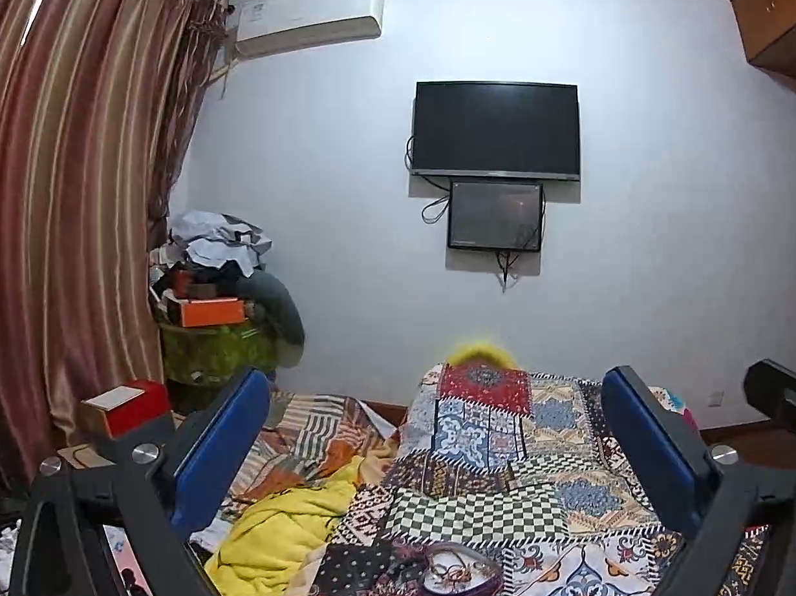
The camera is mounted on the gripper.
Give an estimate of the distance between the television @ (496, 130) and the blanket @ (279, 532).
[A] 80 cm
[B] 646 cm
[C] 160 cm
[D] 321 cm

C

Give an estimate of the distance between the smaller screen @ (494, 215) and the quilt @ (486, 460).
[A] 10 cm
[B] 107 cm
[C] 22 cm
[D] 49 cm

B

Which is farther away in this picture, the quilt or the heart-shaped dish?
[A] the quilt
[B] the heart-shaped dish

A

